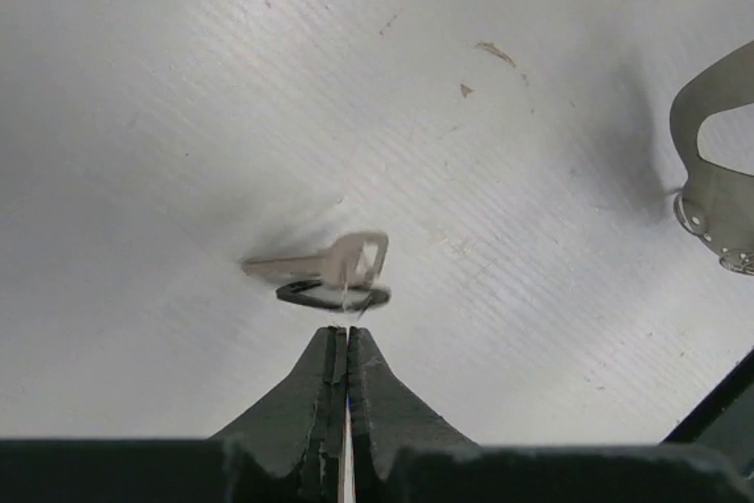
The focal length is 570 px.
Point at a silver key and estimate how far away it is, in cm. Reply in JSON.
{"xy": [336, 264], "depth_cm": 21.5}
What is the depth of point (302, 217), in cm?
20.4
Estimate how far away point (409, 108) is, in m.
0.200
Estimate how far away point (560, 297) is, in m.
0.254
